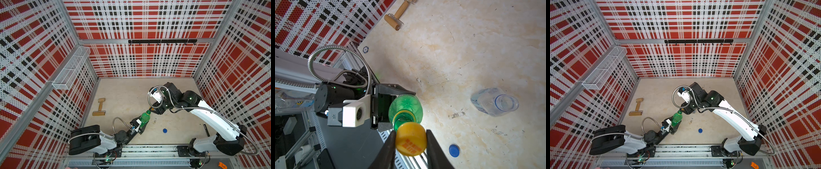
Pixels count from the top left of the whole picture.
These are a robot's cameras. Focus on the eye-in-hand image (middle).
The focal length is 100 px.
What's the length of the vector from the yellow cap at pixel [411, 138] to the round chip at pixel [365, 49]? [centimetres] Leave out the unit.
58.2

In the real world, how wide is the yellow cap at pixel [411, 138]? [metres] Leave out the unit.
0.027

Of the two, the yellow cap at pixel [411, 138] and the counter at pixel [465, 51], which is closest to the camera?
yellow cap

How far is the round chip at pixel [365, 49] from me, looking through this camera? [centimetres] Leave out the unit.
54.8

